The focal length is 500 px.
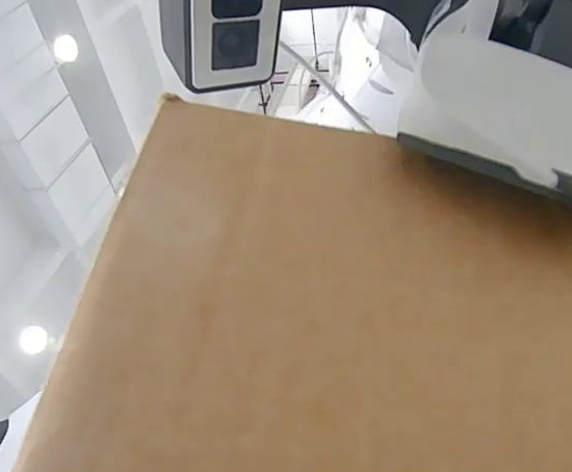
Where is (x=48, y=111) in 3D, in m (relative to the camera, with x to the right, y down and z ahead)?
(-2.163, -1.114, 4.845)

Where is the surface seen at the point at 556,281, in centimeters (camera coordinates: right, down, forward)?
(4.2, 0.7, 7.3)

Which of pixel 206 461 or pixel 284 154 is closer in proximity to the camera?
pixel 206 461

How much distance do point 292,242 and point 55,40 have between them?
581.2 cm

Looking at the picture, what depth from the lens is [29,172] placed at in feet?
15.23

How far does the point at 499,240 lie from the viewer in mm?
79

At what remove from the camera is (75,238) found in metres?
4.92

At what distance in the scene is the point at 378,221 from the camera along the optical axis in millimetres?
82

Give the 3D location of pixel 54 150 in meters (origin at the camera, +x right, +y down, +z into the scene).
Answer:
(-2.128, -0.773, 4.852)

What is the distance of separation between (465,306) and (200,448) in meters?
0.04

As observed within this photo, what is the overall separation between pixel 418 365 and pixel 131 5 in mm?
6297

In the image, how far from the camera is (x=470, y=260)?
0.251 feet

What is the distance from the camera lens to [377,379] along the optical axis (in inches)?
2.52

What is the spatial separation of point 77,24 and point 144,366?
18.697 feet

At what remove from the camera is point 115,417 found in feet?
0.20

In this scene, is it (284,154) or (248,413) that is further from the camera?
(284,154)

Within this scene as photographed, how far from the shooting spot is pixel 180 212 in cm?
8.4

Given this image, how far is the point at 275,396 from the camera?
6.3cm

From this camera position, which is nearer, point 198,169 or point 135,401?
point 135,401

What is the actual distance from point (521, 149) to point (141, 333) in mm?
64
